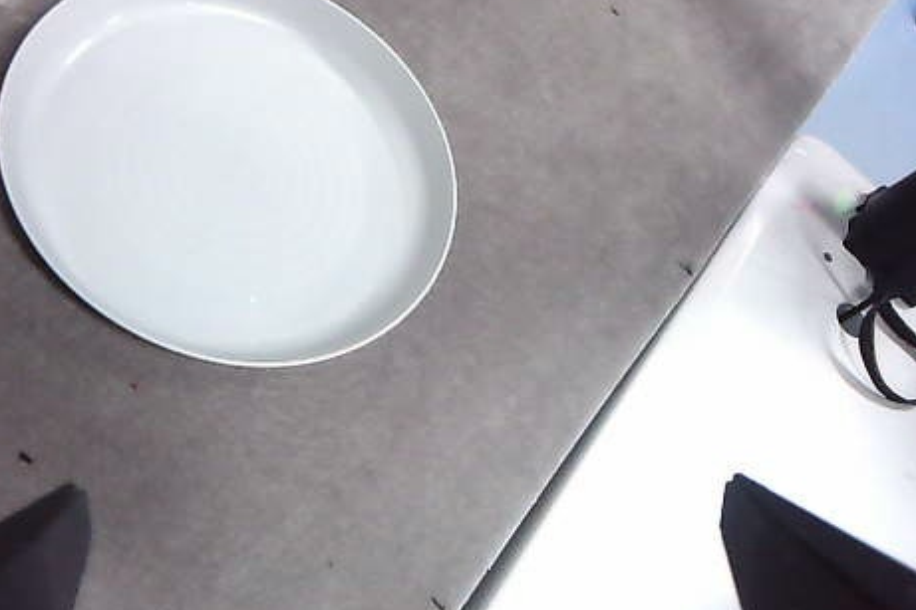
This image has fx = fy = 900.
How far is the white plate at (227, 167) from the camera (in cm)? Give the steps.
Physical span ≈ 19.0 cm
Edge pixels: (14, 58), (438, 270)
Apparent span = √((438 - 14)² + (270 - 58)²) = 474 px
Distance = focal length · physical span / apparent span = 900 · 19.0 / 474 = 36.1 cm
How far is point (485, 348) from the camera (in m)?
0.401
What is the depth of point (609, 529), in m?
0.388
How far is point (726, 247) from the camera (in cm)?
48.5
